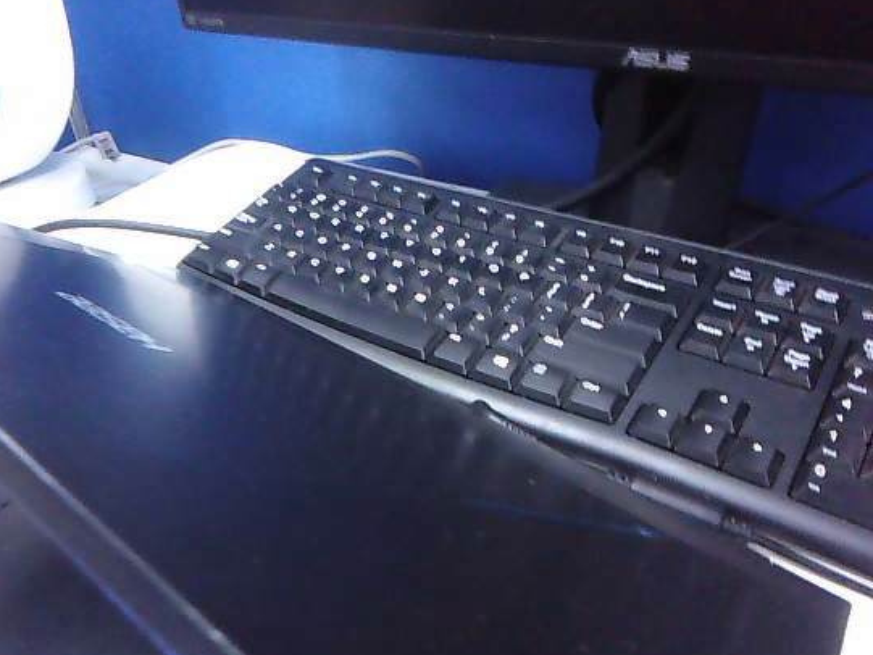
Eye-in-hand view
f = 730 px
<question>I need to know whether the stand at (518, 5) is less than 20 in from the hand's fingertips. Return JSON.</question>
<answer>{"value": true}</answer>
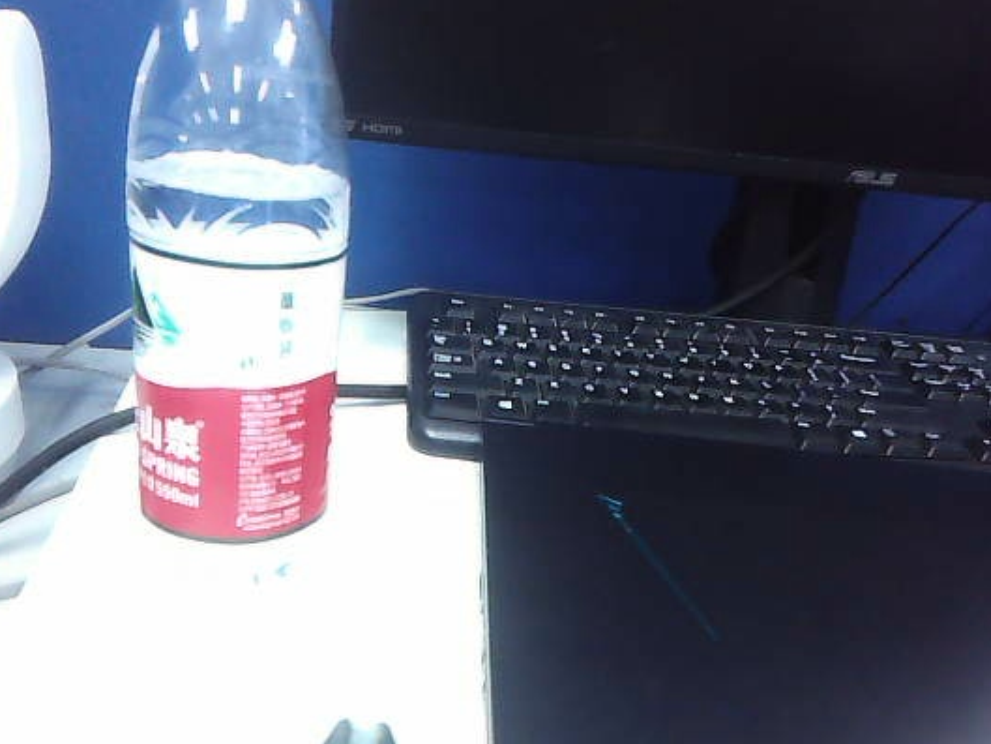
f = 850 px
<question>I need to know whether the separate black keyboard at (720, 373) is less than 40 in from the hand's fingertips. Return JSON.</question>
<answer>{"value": true}</answer>
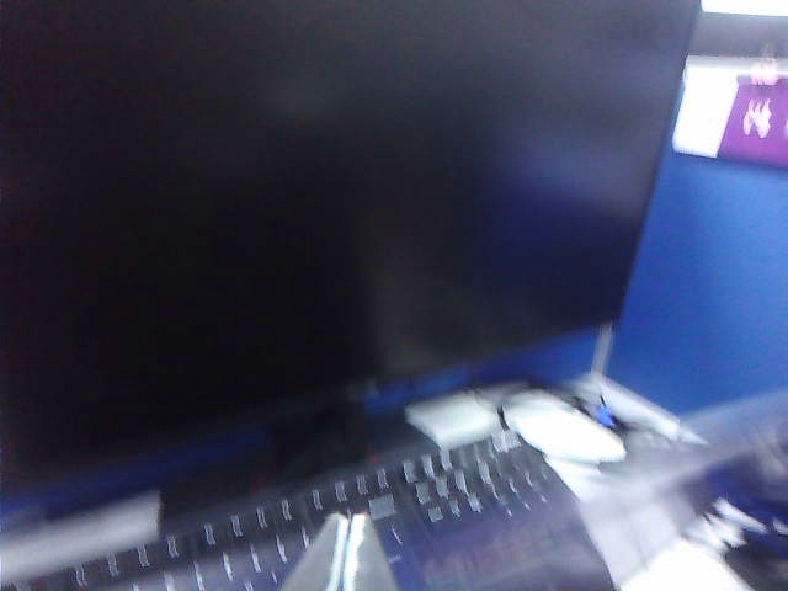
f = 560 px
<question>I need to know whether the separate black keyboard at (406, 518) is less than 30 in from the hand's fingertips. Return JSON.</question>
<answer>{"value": true}</answer>
